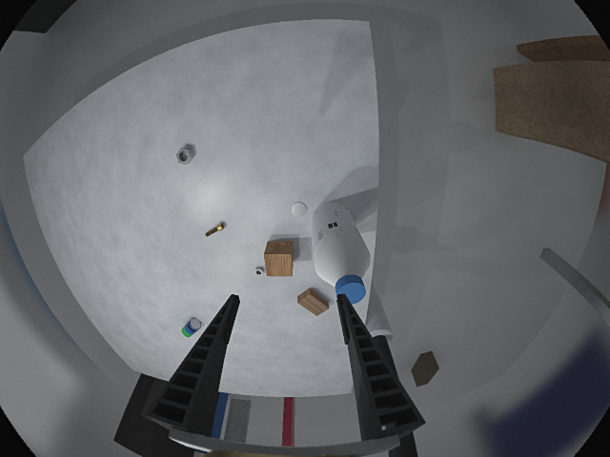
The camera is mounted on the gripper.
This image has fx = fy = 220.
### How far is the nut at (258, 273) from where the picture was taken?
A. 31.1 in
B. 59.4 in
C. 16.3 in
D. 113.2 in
C.

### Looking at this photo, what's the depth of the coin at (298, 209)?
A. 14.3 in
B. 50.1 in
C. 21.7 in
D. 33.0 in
A.

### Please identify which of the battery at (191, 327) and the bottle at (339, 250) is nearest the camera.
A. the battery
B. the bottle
B.

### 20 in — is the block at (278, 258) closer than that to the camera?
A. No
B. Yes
B.

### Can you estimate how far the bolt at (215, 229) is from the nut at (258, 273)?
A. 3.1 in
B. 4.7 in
B.

